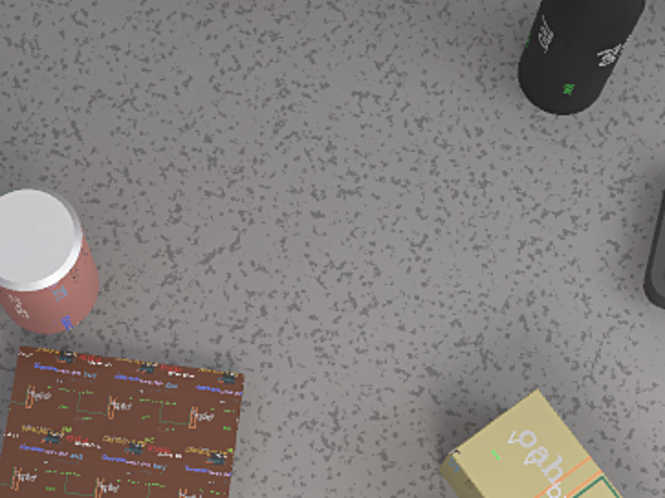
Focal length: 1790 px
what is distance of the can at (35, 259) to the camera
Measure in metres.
1.056
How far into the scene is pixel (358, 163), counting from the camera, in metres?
1.207
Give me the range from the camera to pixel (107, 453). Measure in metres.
1.133
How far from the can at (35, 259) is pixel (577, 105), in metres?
0.386
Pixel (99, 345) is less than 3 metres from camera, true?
Yes.
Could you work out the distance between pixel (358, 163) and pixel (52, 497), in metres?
0.301
